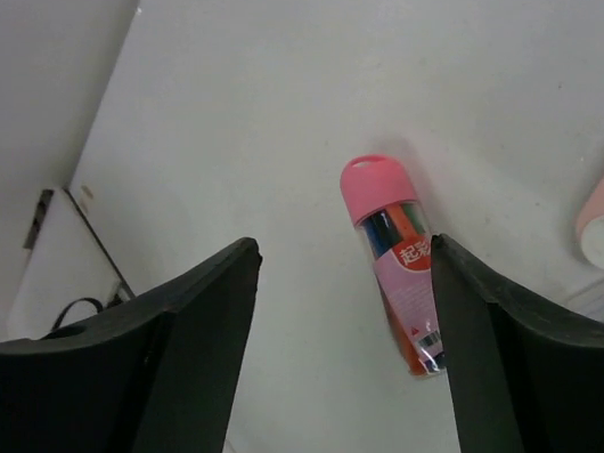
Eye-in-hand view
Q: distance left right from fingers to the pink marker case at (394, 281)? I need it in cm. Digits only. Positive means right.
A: 2.4
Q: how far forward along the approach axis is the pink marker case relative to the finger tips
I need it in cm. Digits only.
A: 3.8
